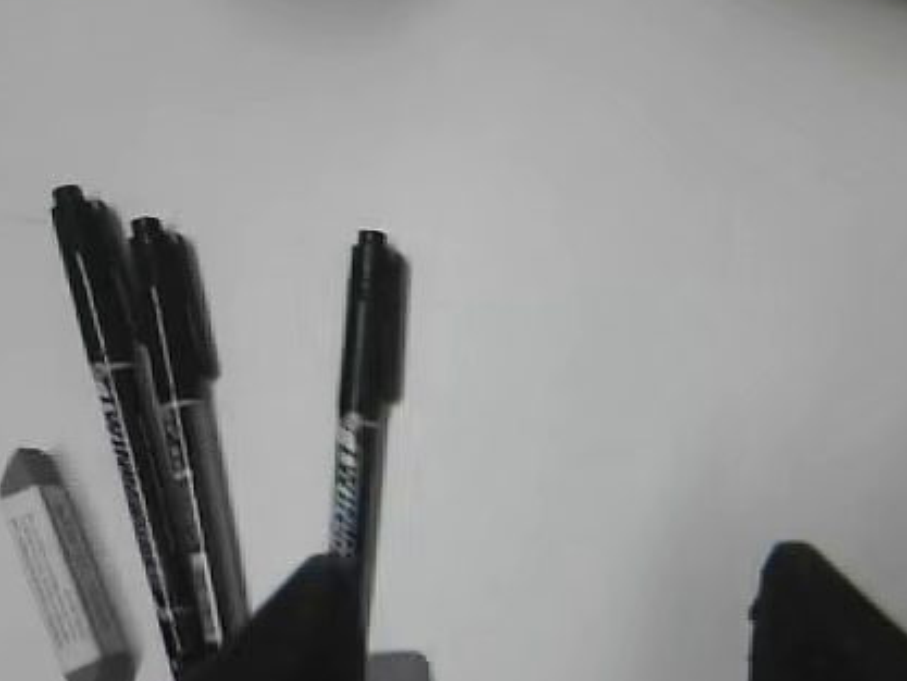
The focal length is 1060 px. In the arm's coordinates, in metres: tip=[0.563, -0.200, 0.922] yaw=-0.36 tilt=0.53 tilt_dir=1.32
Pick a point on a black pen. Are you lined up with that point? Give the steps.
Black pen: pixel (177, 333)
Spot straight below the gripper: (587, 571)
Error right in the picture ≈ -0.099 m
Error up in the picture ≈ 0.059 m
Picture right, in the arm's axes = (cos(yaw), sin(yaw)) = (cos(-0.36), sin(-0.36)) = (0.936, -0.352)
Picture up, in the arm's axes = (-sin(yaw), cos(yaw)) = (0.352, 0.936)
Move = error right * picture right + error up * picture up = -0.099 * (0.936, -0.352) + 0.059 * (0.352, 0.936) = (-0.072, 0.090) m
Goal = tip + move = (0.563, -0.200) + (-0.072, 0.090) = (0.491, -0.110) m
Distance to move = sqrt((-0.072)^2 + 0.090^2) = 0.115 m
Lined up (within 0.02 m)? 0.115 >= 0.02, so no
